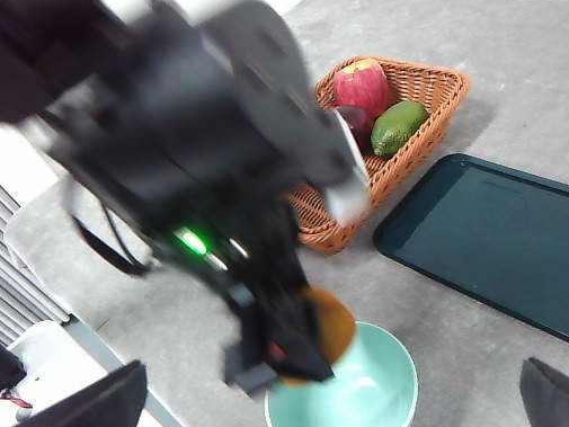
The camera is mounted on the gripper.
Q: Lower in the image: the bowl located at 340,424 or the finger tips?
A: the bowl located at 340,424
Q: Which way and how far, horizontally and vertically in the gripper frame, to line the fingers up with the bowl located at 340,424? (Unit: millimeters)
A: right 5mm and down 211mm
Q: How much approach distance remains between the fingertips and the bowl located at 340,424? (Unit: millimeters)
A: 236mm
